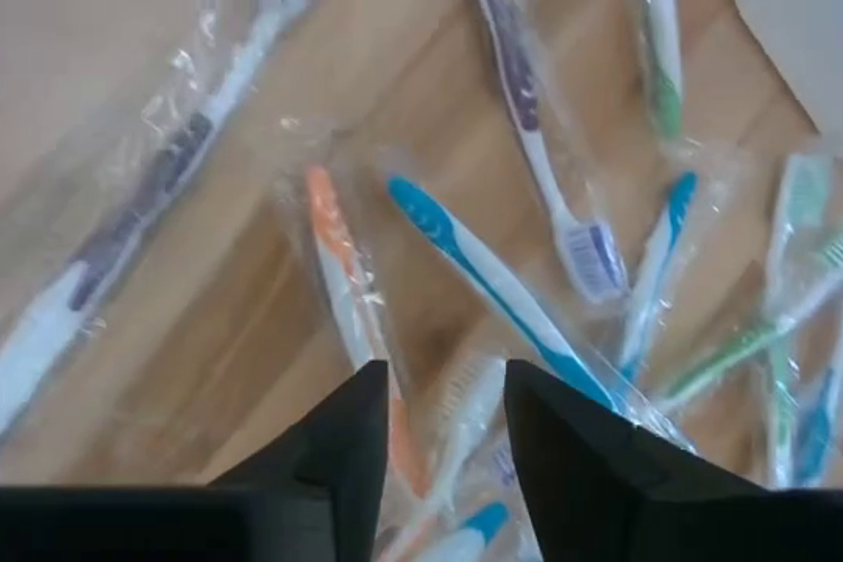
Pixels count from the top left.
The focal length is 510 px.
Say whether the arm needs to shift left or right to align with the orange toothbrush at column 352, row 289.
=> Should be left.
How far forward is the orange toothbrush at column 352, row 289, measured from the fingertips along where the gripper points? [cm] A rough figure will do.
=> Something like 5 cm.
